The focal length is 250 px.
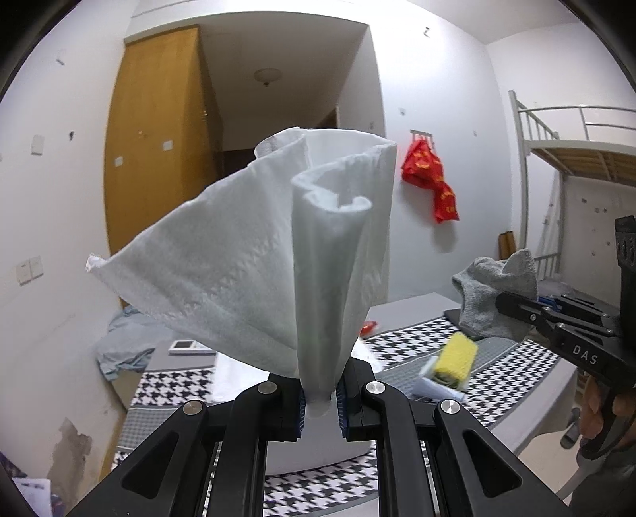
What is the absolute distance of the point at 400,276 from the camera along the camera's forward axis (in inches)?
65.23

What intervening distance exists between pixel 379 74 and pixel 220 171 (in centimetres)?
260.0

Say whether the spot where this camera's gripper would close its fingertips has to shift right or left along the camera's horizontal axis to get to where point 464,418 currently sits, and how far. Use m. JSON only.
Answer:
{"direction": "right", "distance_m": 0.043}

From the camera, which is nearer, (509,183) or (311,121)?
(509,183)

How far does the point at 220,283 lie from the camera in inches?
2.43

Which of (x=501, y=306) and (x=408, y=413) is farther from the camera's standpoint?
(x=501, y=306)

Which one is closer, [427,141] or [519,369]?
[519,369]

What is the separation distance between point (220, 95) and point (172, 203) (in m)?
2.08

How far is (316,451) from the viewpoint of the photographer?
242 millimetres

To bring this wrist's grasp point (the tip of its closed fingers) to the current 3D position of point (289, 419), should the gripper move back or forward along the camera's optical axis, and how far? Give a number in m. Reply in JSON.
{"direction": "back", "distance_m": 0.065}

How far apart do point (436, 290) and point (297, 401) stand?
6.431ft

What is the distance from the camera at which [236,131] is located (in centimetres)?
329.4

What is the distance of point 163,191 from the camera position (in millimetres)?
1172

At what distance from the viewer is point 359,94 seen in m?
1.53

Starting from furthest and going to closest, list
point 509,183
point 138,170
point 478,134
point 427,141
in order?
point 509,183 → point 478,134 → point 427,141 → point 138,170

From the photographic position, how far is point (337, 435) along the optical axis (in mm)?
242

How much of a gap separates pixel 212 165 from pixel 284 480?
2.78 metres

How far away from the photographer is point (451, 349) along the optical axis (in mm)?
421

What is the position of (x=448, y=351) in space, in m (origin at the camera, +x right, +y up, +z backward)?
(0.255, -0.147, -0.419)

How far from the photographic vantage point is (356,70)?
1460 mm

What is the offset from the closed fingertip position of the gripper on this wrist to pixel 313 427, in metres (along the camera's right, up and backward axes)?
(-0.007, -0.126, -0.096)

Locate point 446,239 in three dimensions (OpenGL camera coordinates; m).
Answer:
(0.983, 0.288, -1.701)

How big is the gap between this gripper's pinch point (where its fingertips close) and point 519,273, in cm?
16.7

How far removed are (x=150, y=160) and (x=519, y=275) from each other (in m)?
1.66

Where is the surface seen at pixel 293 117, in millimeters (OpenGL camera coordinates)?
(-417, 2602, -3367)

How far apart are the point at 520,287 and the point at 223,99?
136.21 inches

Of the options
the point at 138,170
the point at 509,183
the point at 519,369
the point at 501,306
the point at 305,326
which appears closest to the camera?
the point at 305,326
